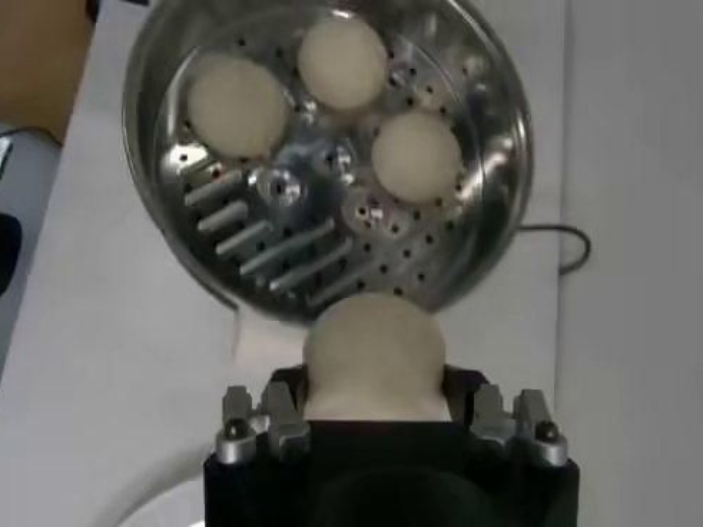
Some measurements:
Prompt: Pixel (112, 126) vs pixel (350, 476): is the first one nearer the camera? Yes or no?
Response: no

Prompt: So how far away from us is pixel (282, 89) in this picture in centimetres? Digits only.
Response: 38.9

Prompt: How far would I have to move to get from pixel (112, 126) to pixel (206, 365) in a straight line in centimetres? Digits only.
Response: 27.6

Prompt: What's the camera depth reading for pixel (118, 391) in centimetres? Digits only.
Response: 45.9

Prompt: At what distance from the camera does pixel (378, 166) appear in centimetres? Digits only.
Response: 38.5

